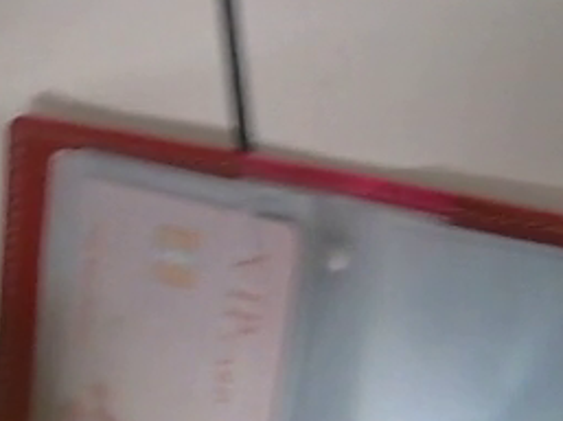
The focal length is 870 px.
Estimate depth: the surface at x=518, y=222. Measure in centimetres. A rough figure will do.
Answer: Somewhere near 15 centimetres.
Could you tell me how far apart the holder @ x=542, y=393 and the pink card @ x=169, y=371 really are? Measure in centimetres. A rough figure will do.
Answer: Roughly 7 centimetres.
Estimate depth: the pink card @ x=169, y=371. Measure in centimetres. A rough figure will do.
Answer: I'd say 18 centimetres.
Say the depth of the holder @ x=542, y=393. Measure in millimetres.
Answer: The depth is 148 millimetres.
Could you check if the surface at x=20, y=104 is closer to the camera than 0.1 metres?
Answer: no
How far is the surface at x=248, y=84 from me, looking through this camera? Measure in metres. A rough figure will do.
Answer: The depth is 0.17 metres.
